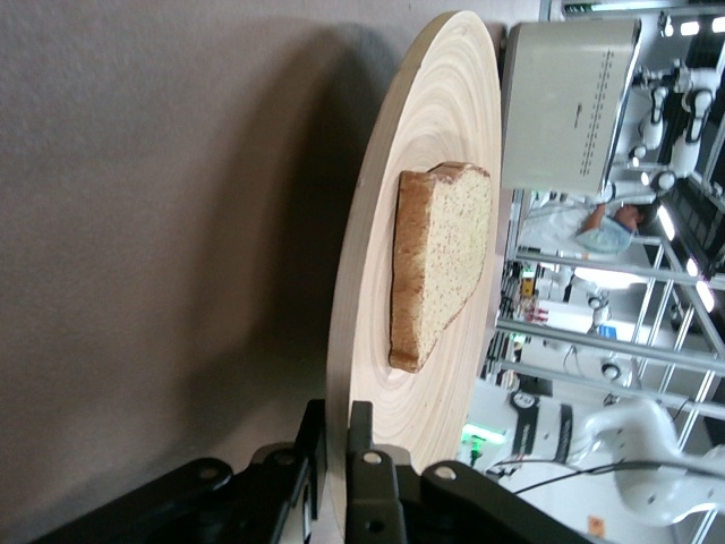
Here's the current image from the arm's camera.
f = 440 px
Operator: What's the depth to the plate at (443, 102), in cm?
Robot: 23.2 centimetres
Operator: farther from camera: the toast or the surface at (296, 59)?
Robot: The toast
